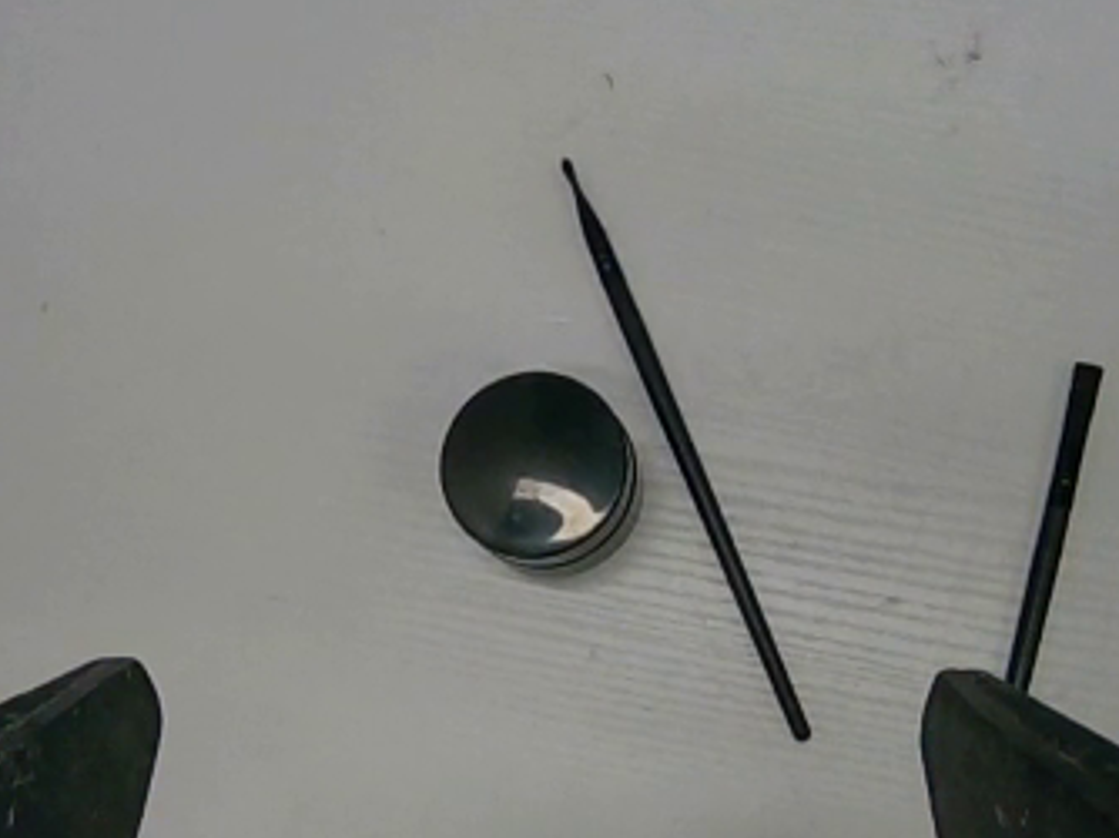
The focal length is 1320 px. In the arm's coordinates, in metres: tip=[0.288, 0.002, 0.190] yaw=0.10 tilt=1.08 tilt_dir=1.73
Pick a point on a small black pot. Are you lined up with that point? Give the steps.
Small black pot: at (537, 467)
Going straight down, the gripper lands at: (652, 751)
Offset right in the image ~ -0.024 m
Offset up in the image ~ 0.065 m
Image right, in the arm's axes = (cos(yaw), sin(yaw)) = (cos(0.10), sin(0.10)) = (0.995, 0.100)
Image up, in the arm's axes = (-sin(yaw), cos(yaw)) = (-0.100, 0.995)
Move = offset right * image right + offset up * image up = -0.024 * (0.995, 0.100) + 0.065 * (-0.100, 0.995) = (-0.030, 0.062) m
Target = tip + move = (0.288, 0.002) + (-0.030, 0.062) = (0.258, 0.064) m
Distance to move = sqrt((-0.030)**2 + 0.062**2) = 0.069 m
Lined up (within 0.02 m)? 0.069 >= 0.02, so no
